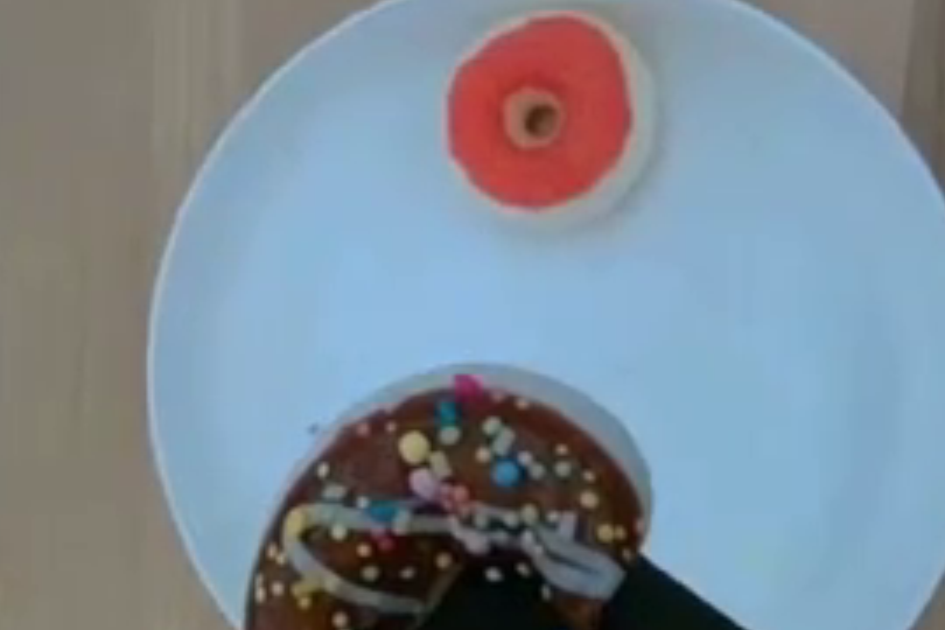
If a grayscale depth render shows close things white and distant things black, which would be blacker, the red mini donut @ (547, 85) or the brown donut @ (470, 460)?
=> the red mini donut
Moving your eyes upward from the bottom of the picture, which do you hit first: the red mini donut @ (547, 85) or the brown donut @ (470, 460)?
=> the brown donut
